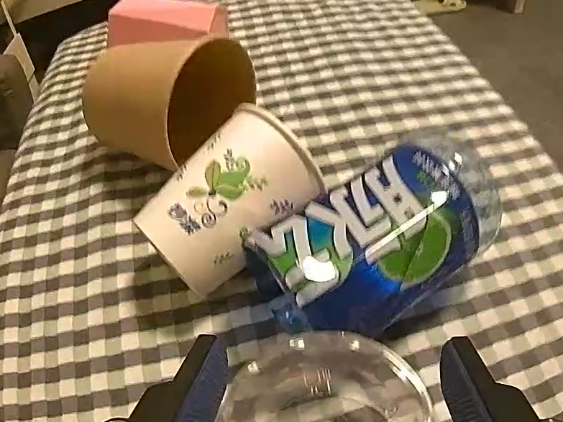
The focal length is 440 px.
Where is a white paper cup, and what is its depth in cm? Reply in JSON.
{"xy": [250, 172], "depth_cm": 19.7}
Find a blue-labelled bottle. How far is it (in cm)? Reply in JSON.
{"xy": [378, 241], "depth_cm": 17.1}
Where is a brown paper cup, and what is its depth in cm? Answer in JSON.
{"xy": [154, 101], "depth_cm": 21.3}
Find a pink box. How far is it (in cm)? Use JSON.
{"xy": [139, 16], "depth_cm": 30.9}
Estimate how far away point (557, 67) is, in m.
1.279
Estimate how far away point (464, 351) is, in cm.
10.9
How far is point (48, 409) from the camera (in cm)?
18.2
